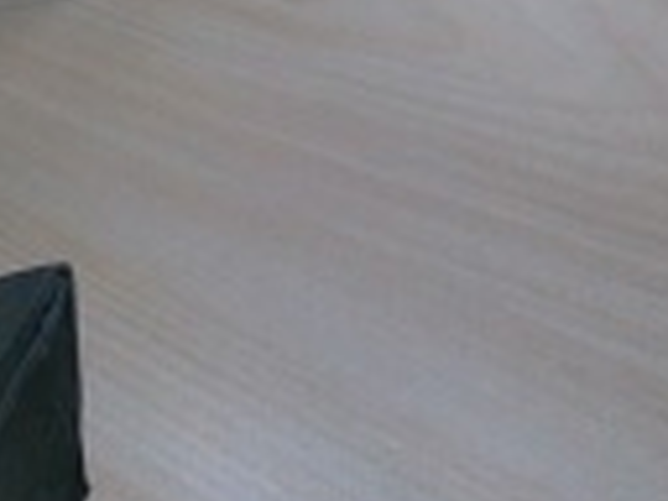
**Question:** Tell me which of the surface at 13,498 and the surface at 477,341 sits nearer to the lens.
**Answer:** surface at 13,498

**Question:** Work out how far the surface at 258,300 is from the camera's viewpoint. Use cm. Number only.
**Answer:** 17.7

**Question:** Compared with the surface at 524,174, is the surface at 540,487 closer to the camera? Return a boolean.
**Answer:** True

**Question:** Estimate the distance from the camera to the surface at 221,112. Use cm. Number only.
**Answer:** 20.4

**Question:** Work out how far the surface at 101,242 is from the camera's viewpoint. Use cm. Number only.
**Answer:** 19.0

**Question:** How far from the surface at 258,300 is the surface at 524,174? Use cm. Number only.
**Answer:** 4.7

